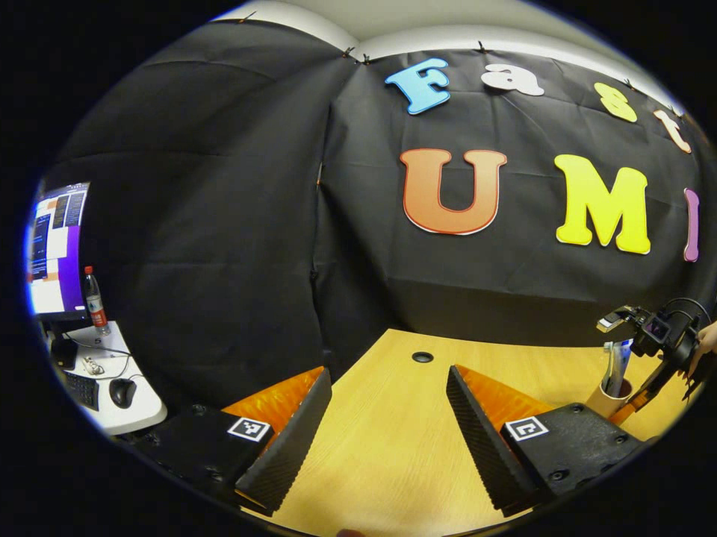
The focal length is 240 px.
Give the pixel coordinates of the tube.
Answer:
(617, 366)

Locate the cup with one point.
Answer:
(601, 403)

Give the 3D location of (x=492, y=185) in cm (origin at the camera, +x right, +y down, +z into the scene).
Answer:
(33.6, -25.0, 51.0)

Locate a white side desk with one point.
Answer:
[111, 394]

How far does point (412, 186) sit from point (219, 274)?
0.587 meters

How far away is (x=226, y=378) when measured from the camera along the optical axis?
1.845ft

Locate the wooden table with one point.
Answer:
(381, 476)

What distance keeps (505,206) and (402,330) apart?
0.495 m

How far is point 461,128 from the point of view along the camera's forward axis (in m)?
0.547

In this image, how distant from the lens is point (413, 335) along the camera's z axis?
0.643 metres

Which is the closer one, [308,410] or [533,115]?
[308,410]

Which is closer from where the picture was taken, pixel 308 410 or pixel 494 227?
pixel 308 410

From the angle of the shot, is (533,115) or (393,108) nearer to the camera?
(533,115)

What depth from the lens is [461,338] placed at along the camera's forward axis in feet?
1.979

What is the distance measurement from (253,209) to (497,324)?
74.8cm

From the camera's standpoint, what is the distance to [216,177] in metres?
0.520

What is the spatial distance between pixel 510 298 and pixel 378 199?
47.2 cm

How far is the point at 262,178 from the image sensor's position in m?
0.596

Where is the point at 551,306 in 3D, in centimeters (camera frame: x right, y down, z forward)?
(48.4, 10.9, 45.3)

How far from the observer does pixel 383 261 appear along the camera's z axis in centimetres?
65.9

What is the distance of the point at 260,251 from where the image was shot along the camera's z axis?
618 millimetres
